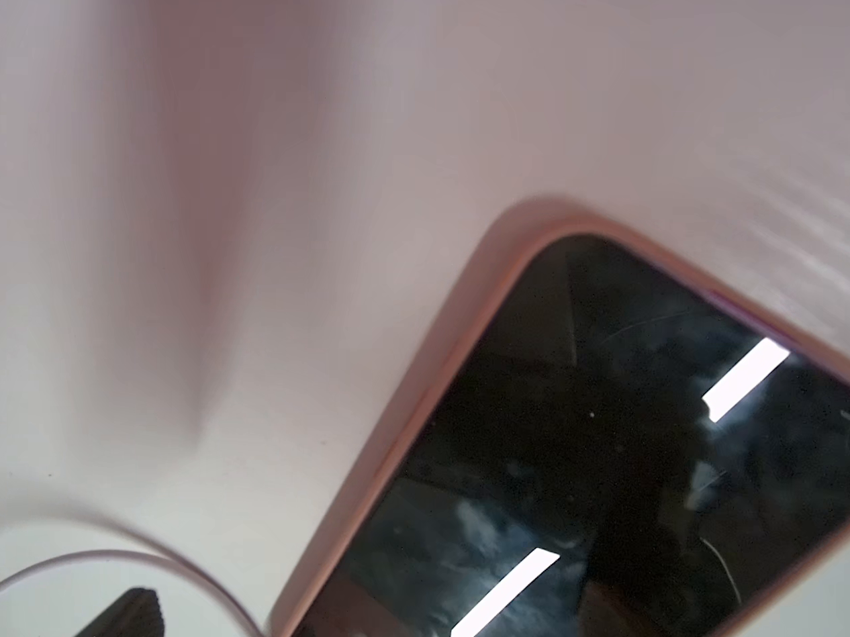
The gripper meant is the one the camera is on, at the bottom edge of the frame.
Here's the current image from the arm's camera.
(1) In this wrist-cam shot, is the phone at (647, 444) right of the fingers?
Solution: Yes.
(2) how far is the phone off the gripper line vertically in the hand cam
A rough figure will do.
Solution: 36 millimetres up.
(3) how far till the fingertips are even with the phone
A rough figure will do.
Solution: 9 millimetres.
